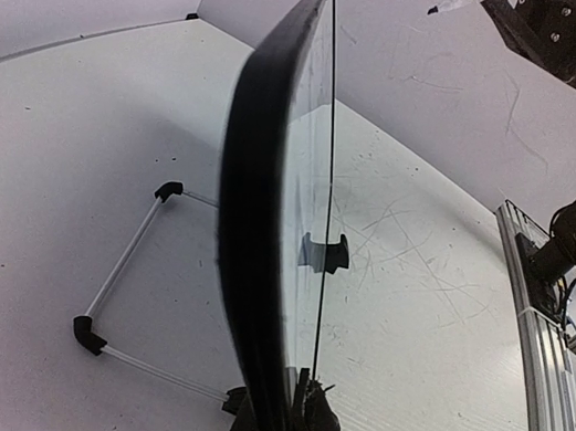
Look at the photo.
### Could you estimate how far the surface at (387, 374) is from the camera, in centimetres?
28.3 centimetres.

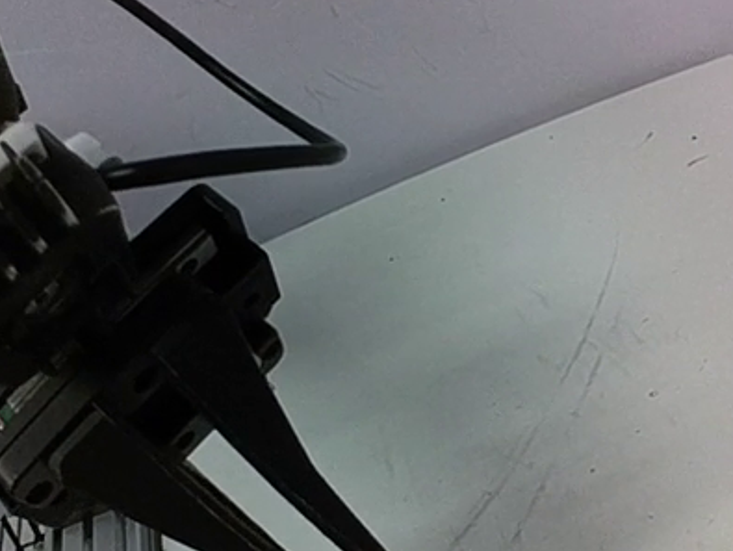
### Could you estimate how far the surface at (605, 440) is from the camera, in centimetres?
35.1 centimetres.

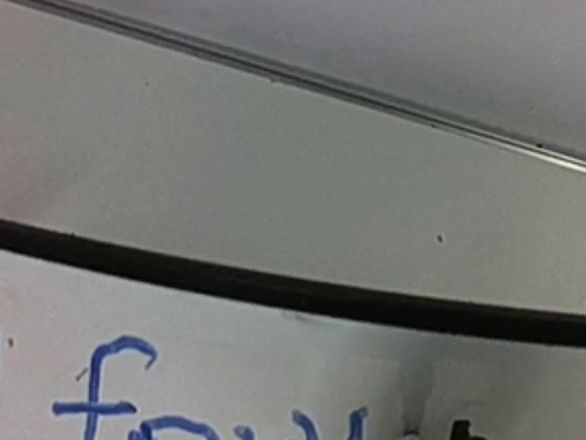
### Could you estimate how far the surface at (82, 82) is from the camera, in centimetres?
53.5 centimetres.

